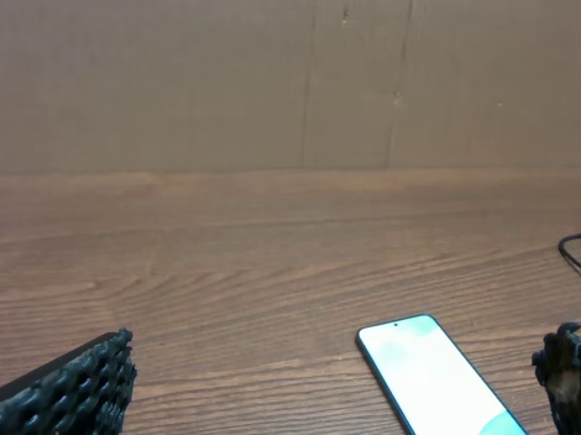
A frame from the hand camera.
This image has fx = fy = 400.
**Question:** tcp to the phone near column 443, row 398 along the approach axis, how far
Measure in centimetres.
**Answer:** 13.1 centimetres

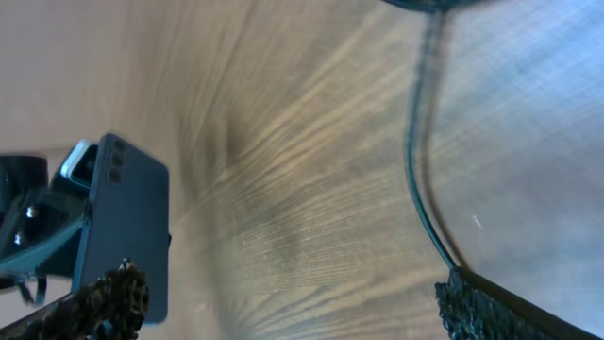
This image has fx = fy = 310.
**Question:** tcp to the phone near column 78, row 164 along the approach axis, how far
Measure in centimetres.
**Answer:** 19.1 centimetres

